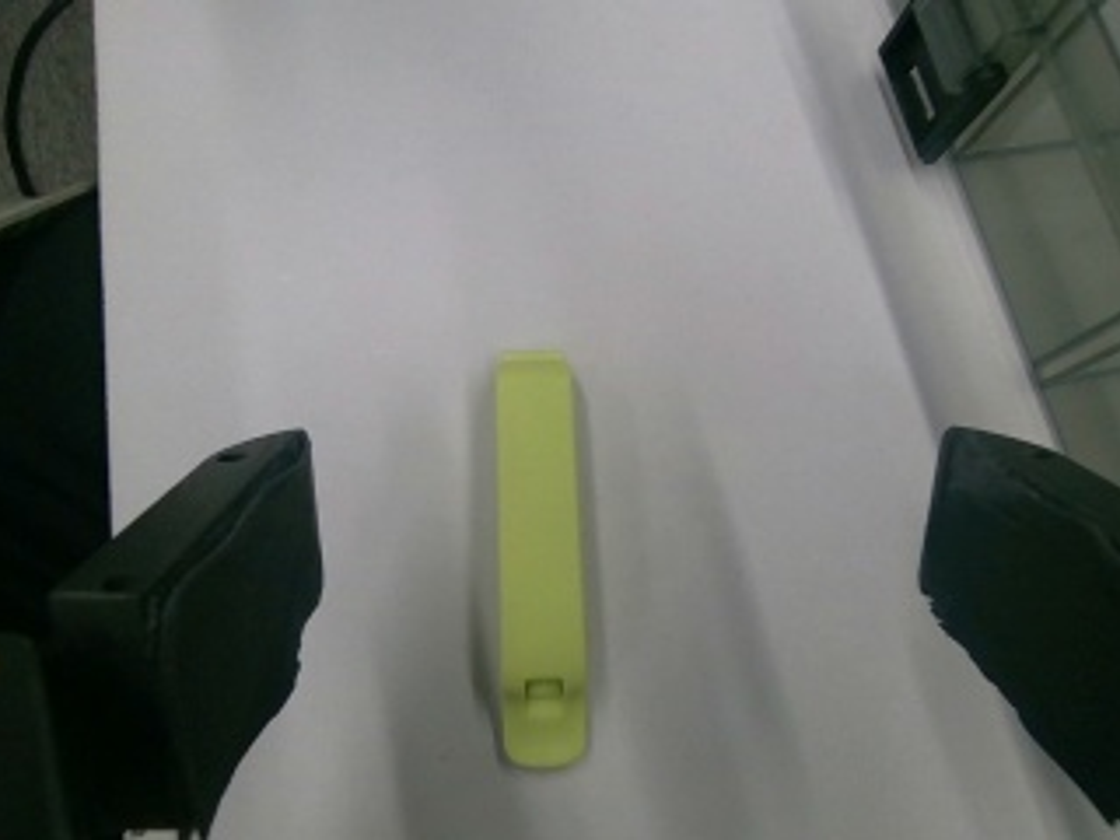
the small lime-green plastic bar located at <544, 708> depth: 11 cm.
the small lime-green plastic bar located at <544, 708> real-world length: 7 cm.
